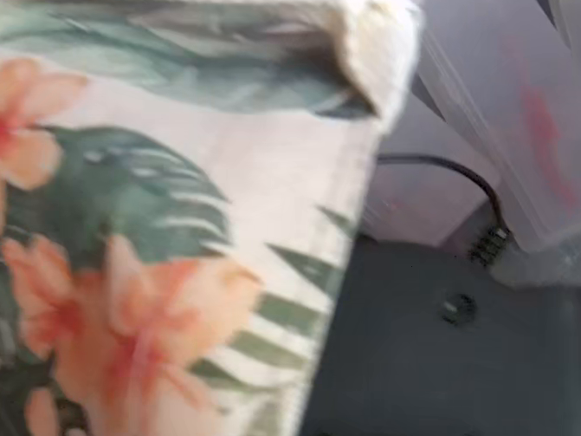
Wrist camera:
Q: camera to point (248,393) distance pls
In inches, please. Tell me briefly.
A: Looks like 3.4 inches.
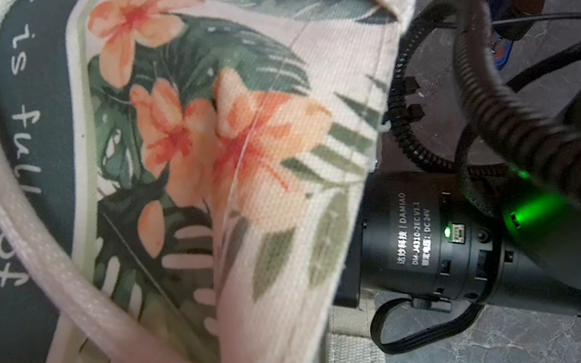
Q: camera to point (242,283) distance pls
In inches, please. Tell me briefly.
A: Looks like 3.1 inches.
